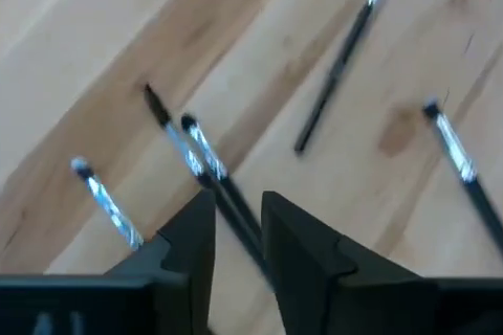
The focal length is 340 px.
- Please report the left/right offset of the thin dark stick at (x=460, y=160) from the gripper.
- Roughly 13.6 cm right for the thin dark stick at (x=460, y=160).
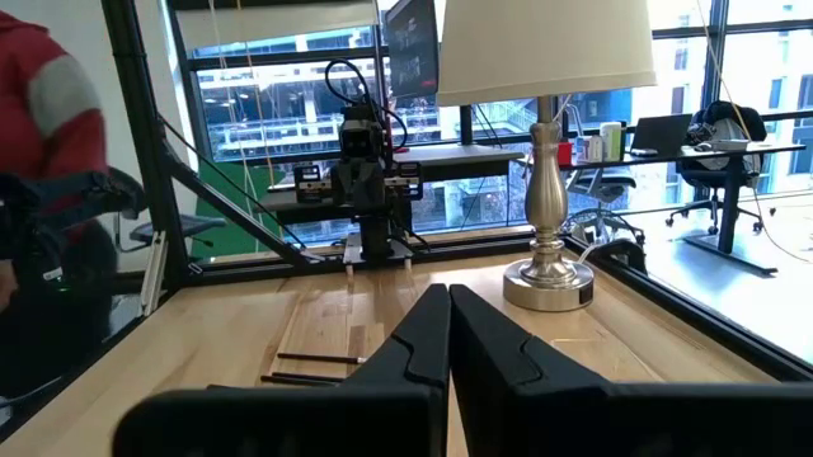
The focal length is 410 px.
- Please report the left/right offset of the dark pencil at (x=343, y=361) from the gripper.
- Roughly 9.3 cm left for the dark pencil at (x=343, y=361).
